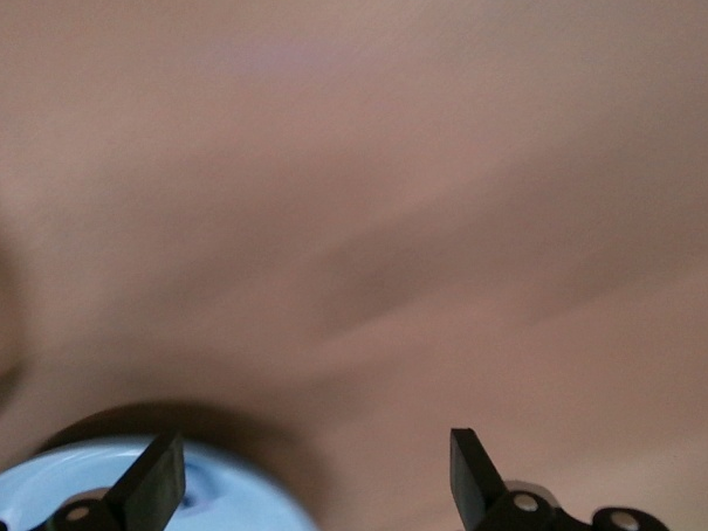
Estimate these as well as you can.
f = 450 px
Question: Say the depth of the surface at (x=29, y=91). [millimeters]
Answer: 172

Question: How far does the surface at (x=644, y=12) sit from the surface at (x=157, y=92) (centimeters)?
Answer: 19.1

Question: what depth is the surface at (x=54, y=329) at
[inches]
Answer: 8.0

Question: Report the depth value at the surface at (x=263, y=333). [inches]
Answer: 8.3

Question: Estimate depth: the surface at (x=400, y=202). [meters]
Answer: 0.196

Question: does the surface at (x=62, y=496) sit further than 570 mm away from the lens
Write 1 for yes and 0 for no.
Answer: 0

